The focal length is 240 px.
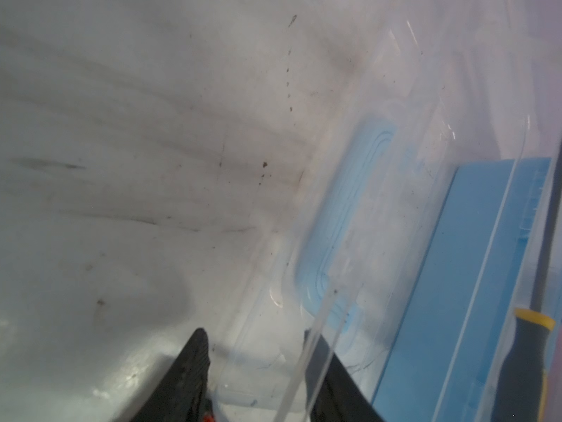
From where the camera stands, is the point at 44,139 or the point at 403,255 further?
the point at 403,255

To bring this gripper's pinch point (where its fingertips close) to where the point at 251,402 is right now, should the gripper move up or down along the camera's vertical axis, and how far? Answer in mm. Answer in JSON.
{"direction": "down", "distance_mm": 47}

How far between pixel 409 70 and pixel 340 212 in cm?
11.2

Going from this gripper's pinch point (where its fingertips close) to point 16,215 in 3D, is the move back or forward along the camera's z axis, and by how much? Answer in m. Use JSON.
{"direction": "back", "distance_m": 0.030}

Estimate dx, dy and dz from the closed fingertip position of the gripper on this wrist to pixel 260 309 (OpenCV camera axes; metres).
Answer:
(-0.003, 0.000, 0.031)

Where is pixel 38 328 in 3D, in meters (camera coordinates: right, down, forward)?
(-0.080, 0.037, 0.071)

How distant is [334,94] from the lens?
0.450ft

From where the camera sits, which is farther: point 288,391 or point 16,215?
point 288,391

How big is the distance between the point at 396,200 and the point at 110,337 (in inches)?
7.55

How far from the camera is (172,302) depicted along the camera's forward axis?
0.316ft

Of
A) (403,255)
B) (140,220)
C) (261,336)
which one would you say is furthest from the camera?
(403,255)

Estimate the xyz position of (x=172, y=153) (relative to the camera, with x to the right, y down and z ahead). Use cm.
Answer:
(-4.3, -2.1, 9.0)

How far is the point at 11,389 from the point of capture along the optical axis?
2.65 inches

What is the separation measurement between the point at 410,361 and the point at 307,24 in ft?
0.770

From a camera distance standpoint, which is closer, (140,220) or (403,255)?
(140,220)

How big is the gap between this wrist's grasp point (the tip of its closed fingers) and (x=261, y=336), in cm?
3.6

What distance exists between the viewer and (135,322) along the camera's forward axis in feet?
0.288

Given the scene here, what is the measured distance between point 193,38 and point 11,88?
0.060 meters

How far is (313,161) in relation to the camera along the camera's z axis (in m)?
0.134

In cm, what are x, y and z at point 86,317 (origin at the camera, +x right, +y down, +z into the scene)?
(-7.0, 3.6, 7.9)

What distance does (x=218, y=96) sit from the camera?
0.098 m

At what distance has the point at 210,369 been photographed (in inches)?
4.36

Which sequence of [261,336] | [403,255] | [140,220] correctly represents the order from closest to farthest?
[140,220] < [261,336] < [403,255]

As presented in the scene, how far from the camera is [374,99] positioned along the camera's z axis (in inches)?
6.23

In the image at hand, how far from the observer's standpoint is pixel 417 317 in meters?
0.211

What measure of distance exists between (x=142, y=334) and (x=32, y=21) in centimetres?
10.3

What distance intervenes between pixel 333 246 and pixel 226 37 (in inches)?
4.69
